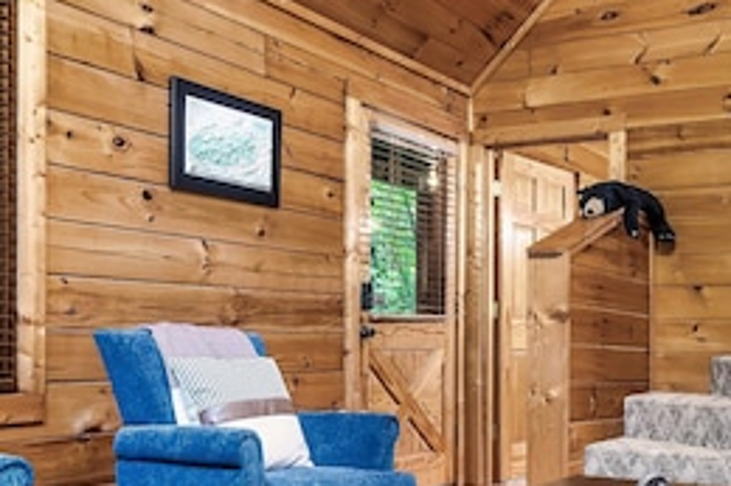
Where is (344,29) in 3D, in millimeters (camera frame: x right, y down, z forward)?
(-65, -988, 4653)

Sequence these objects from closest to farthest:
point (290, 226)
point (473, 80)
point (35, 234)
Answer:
point (35, 234) < point (290, 226) < point (473, 80)

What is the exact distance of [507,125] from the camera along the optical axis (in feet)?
17.8

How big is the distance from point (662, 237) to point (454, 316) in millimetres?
1276

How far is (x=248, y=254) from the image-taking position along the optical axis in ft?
13.4

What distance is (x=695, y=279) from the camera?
4.60m

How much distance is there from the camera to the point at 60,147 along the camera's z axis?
3470 mm

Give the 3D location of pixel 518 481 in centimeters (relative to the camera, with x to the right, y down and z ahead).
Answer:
(91, 143, 537)

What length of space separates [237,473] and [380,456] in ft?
2.10

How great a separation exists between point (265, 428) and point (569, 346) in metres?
1.52

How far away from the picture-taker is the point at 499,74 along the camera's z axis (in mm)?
5494

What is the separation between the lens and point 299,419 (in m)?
3.04

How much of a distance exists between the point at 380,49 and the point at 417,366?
1.64m

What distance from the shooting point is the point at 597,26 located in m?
5.16

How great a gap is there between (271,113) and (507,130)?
1.68 meters

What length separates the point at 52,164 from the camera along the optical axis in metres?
3.44

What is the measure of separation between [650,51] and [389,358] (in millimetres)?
2153

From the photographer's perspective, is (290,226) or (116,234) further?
(290,226)

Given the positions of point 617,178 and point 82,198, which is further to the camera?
point 617,178

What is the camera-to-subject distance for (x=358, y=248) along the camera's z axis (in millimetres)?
4639

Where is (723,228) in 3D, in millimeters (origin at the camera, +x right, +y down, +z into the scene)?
(1833, -91, 4554)

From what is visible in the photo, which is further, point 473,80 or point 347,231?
point 473,80

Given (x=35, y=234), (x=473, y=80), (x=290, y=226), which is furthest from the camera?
(x=473, y=80)
